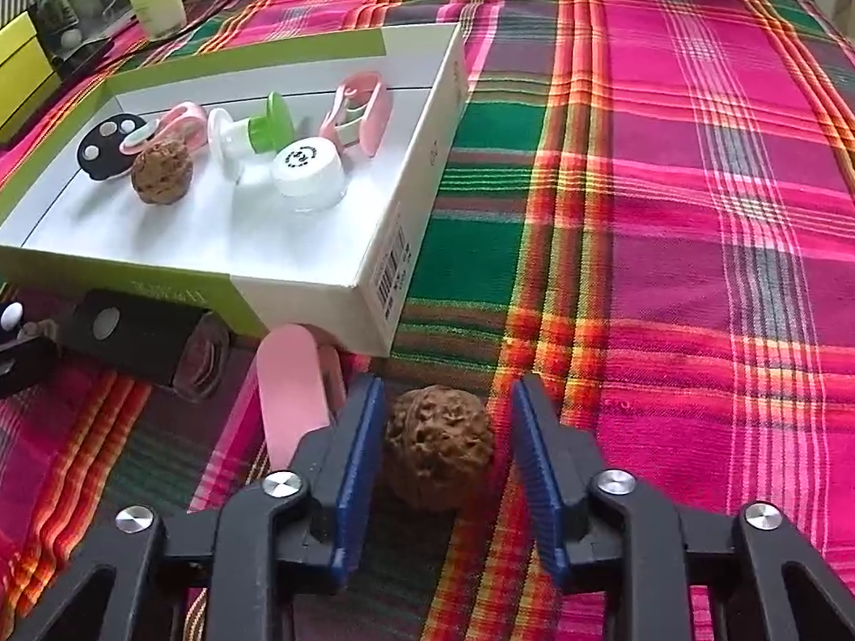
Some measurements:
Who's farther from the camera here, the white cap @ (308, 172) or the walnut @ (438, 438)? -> the white cap
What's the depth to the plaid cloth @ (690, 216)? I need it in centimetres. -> ~16.0 centimetres
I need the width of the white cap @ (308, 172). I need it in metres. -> ~0.026 metres
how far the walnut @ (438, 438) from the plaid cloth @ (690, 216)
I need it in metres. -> ~0.119 metres
